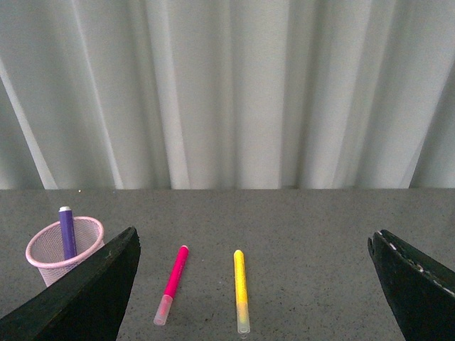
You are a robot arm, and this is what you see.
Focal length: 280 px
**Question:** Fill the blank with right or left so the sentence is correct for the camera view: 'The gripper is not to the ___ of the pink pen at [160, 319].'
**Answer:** left

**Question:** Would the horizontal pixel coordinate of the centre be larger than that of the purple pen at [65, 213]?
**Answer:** yes

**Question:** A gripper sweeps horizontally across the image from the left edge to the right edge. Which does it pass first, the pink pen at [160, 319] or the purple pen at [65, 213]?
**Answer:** the purple pen

